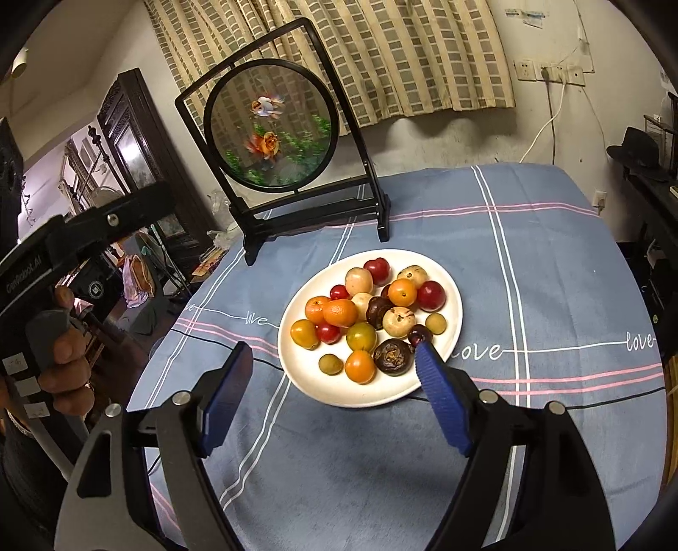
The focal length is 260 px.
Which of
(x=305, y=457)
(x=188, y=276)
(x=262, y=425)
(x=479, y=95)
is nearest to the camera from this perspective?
(x=305, y=457)

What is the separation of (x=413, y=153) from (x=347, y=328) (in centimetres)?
97.1

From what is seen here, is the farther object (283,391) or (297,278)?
(297,278)

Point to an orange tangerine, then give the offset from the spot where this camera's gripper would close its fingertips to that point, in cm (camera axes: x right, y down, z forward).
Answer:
(340,312), offset (0.4, 0.8, 19.4)

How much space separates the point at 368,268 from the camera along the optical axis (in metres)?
0.391

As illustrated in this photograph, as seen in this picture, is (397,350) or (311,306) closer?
(397,350)

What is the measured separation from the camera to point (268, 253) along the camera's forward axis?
2.037 ft

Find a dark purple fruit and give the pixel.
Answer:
[393,357]

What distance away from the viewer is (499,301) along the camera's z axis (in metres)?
0.293

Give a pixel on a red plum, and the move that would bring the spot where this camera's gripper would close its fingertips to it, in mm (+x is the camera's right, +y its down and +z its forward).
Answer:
(378, 268), offset (62, -49, 258)

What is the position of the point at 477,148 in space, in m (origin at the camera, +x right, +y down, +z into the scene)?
(0.597, -0.539, 0.887)

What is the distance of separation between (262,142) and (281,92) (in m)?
0.119

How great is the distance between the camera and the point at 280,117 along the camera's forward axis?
0.427 m

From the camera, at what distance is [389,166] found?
110.2 cm

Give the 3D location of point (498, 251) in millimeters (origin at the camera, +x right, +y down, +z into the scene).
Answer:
(252, -39, 346)

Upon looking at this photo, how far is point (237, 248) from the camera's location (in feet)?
2.320

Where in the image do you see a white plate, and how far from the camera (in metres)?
(312,384), 0.308 metres

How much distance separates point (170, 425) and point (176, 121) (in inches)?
68.65

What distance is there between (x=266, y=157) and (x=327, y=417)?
1.618ft

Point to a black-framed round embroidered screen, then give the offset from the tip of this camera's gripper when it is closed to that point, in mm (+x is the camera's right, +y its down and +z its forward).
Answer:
(272, 123), offset (-127, -338, 312)

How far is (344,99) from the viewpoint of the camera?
38.1 centimetres

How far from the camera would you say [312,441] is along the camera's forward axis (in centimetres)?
26.7
